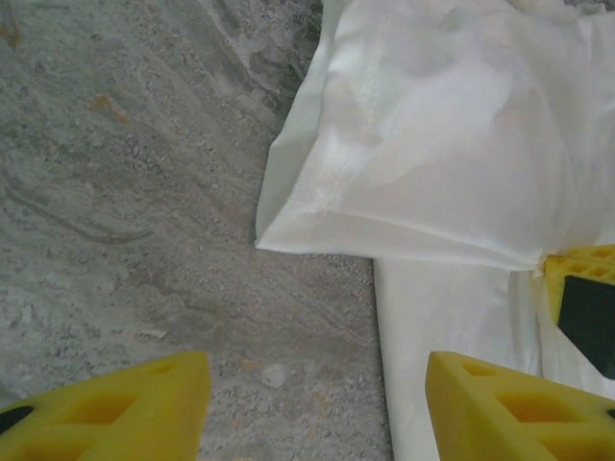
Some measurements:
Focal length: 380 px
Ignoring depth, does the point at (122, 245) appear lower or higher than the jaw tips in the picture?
In the picture, the point at (122, 245) appears higher than the jaw tips.

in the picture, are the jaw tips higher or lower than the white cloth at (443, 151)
The jaw tips are lower in the picture.

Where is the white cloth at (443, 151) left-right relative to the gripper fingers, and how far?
About 6.3 centimeters to the right, I think.

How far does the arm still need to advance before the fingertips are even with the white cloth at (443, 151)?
Approx. 11.8 centimeters.

